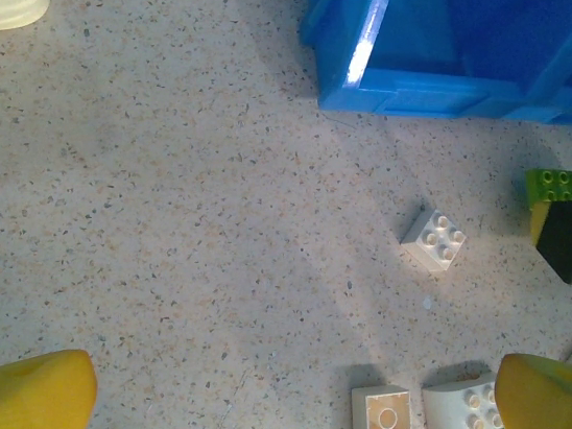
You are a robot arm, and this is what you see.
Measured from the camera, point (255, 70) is 28 cm away.
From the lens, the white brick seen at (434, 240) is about 28 cm away.
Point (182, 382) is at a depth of 23 cm.
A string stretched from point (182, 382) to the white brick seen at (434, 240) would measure 19 cm.
